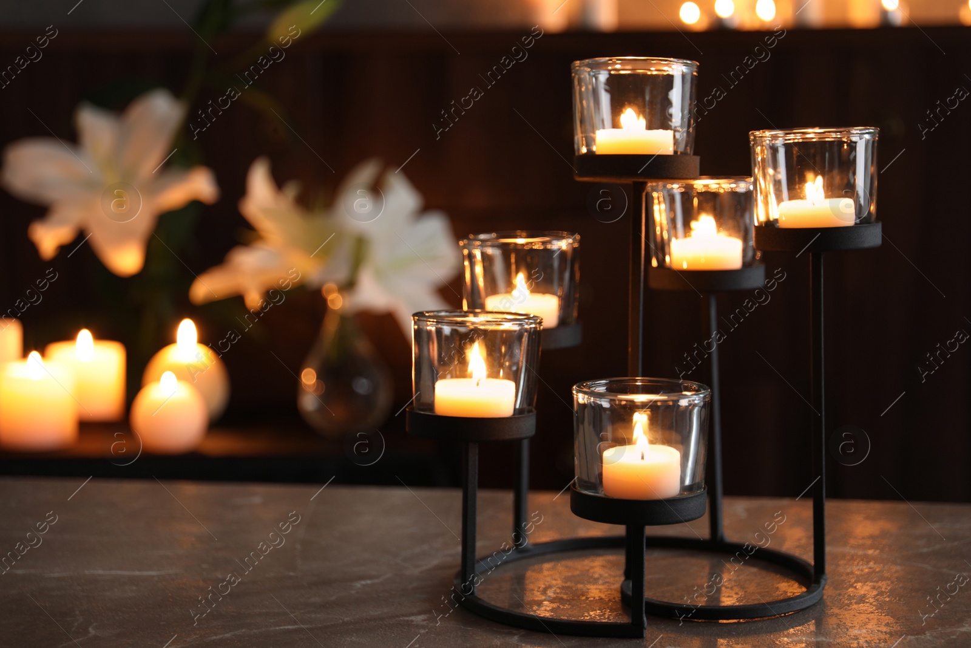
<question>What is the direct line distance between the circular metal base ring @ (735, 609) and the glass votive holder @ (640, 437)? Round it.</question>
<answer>The real-world distance between the circular metal base ring @ (735, 609) and the glass votive holder @ (640, 437) is approximately 0.1m.</answer>
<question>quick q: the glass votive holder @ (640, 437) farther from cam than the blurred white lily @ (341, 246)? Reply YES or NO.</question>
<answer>NO</answer>
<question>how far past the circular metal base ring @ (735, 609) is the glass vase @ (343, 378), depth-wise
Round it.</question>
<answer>Relative to the circular metal base ring @ (735, 609), the glass vase @ (343, 378) is further back by 0.6m.</answer>
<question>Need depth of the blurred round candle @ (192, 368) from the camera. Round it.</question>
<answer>The estimated depth of the blurred round candle @ (192, 368) from the camera is 1.4m.</answer>
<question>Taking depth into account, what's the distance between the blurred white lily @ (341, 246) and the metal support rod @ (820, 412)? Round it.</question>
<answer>The blurred white lily @ (341, 246) and the metal support rod @ (820, 412) are 0.5m apart.</answer>
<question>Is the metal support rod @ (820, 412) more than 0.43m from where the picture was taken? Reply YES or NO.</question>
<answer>YES</answer>
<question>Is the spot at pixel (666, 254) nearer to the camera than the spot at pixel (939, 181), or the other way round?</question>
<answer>Depth-wise, of the spot at pixel (939, 181) and the spot at pixel (666, 254), the nearer is the spot at pixel (666, 254).</answer>
